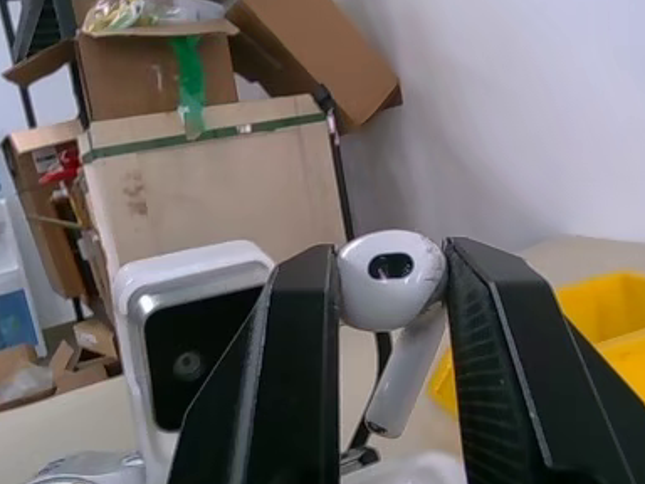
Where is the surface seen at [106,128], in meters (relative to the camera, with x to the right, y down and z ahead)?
(-0.321, -0.169, 0.997)

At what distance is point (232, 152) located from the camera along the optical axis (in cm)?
107.4

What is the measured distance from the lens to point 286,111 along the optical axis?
1.100 m

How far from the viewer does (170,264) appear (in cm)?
19.0

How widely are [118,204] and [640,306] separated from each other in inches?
30.23

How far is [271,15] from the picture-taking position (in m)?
1.080

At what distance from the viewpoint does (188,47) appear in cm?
102.3

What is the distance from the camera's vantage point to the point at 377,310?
0.322 ft

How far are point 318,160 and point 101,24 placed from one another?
15.67 inches

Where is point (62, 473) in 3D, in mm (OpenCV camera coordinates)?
(-94, 84, 245)

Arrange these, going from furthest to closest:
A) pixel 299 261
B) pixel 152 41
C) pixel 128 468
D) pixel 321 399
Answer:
pixel 152 41, pixel 128 468, pixel 299 261, pixel 321 399

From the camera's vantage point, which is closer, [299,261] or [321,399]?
[321,399]

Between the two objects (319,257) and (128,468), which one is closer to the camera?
(319,257)

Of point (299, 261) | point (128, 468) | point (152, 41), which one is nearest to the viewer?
point (299, 261)

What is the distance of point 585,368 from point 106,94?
1049 millimetres

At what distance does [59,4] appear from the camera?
1.212m

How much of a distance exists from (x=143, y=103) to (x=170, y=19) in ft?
0.447

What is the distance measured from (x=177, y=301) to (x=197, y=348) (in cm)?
1.4

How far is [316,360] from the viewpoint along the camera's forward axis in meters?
0.068

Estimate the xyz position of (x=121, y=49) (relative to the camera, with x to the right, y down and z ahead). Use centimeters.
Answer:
(-30.6, -29.4, 102.0)

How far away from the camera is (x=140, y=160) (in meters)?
1.019

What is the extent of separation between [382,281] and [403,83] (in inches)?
44.96
